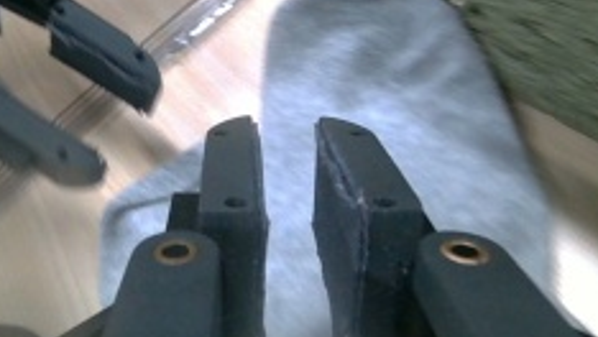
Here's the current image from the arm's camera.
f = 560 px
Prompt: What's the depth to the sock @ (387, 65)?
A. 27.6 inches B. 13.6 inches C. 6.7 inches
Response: C.

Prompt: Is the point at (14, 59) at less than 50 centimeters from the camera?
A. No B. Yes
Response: B.

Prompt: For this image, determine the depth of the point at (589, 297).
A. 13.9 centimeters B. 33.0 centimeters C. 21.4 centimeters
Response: A.

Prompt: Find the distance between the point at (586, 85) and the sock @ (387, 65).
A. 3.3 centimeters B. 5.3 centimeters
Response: B.

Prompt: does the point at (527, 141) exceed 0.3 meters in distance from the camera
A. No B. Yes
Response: A.

